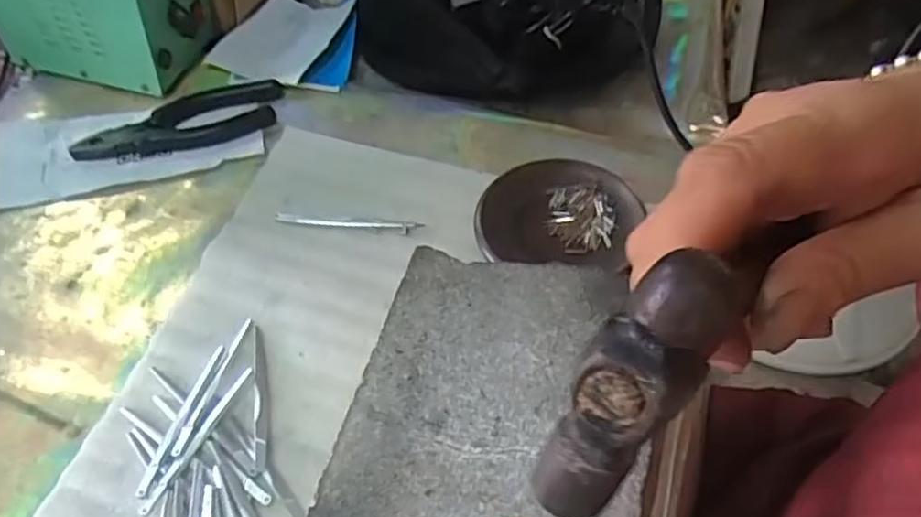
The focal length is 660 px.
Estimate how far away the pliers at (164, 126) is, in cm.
52.7
